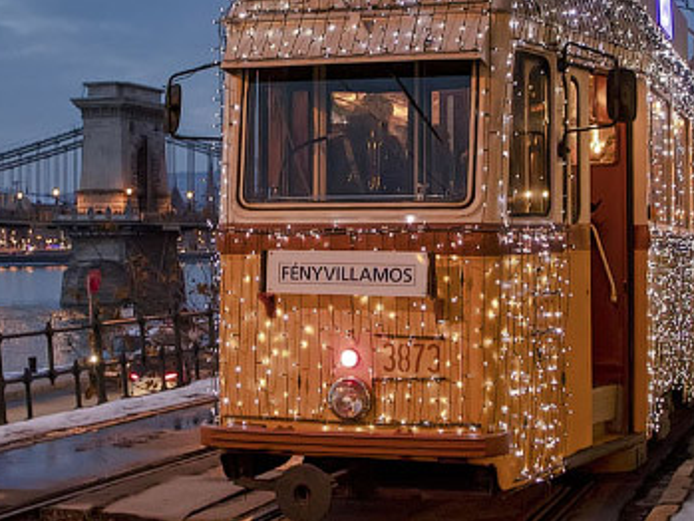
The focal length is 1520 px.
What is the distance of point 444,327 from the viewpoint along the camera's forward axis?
25.7 feet

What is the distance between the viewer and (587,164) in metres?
8.94

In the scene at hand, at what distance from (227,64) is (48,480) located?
3.91m

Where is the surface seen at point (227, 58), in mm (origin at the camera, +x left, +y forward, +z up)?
(651, 8224, 1102)

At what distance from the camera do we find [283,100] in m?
8.14

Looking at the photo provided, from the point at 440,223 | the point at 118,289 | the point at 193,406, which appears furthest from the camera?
the point at 118,289

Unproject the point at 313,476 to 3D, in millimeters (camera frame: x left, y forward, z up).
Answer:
(178, 7850, -1101)

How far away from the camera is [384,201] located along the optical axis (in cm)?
795

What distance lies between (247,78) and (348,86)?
23.2 inches

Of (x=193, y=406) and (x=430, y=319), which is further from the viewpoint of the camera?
(x=193, y=406)

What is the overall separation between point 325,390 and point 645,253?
9.49 feet

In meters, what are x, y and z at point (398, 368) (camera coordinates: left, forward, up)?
(-0.26, 7.89, -0.55)

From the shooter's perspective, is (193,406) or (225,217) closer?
(225,217)

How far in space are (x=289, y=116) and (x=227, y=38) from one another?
58cm

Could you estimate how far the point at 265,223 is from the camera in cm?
813

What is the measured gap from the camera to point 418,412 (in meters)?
7.86

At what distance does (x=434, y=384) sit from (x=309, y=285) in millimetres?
826

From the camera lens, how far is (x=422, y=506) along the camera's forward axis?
391 inches

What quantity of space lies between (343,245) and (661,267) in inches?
134

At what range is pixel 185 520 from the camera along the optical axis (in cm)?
908

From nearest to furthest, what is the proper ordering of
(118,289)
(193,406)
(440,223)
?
(440,223), (193,406), (118,289)

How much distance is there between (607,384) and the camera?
996 cm
